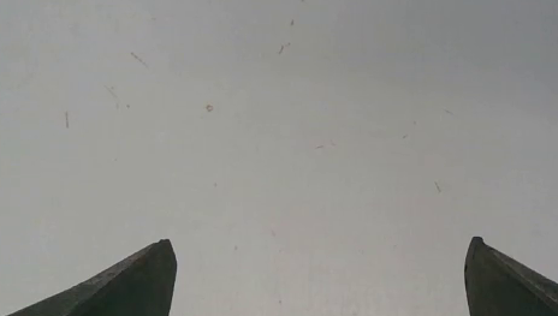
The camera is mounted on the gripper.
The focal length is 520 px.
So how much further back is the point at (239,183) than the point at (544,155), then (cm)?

The point at (239,183) is 5.7 cm farther back.

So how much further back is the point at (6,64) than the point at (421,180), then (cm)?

The point at (6,64) is 9.4 cm farther back.

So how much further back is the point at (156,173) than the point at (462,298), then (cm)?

The point at (156,173) is 6.4 cm farther back.

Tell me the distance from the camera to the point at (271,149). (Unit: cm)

That's 31.2 cm.

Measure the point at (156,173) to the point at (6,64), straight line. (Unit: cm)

I'd say 13.8 cm.

